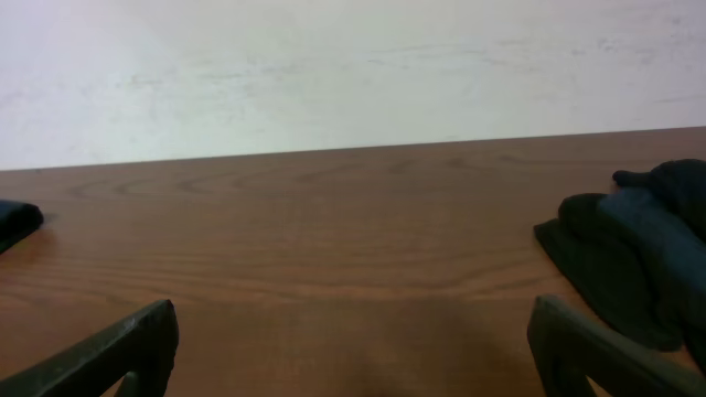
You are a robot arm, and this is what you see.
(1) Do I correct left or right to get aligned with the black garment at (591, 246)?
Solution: right
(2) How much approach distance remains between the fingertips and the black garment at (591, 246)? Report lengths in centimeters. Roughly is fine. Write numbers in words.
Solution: twenty-one centimetres
